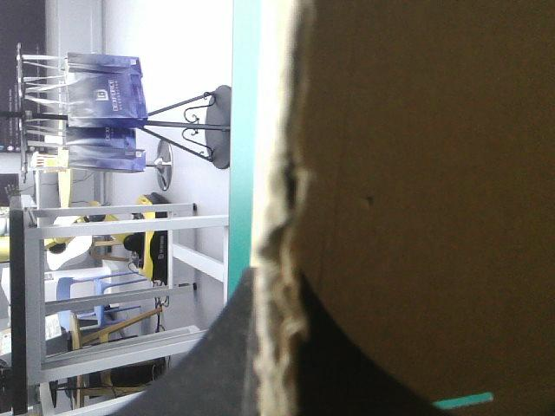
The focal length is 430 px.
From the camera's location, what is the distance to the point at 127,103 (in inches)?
83.83

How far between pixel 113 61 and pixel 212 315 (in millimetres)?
1707

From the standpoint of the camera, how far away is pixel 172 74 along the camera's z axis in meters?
3.31

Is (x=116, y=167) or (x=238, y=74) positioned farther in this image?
(x=116, y=167)

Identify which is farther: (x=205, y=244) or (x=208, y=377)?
(x=205, y=244)

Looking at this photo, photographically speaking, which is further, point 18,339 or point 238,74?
point 18,339

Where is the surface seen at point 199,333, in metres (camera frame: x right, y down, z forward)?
(-0.381, 0.746, 2.188)

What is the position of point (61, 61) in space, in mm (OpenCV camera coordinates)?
(-1020, -603, 2075)

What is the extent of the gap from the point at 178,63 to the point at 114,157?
1.29 m

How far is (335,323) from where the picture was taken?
87mm

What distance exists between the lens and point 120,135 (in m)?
2.16

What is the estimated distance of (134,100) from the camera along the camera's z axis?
215.3 cm

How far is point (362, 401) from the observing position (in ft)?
0.20

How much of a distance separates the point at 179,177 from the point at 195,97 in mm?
837

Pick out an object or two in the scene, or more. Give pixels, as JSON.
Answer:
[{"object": "brown board", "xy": [415, 172]}]

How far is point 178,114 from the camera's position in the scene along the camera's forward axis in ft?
9.71

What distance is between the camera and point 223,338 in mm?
81

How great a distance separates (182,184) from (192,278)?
2.379 feet
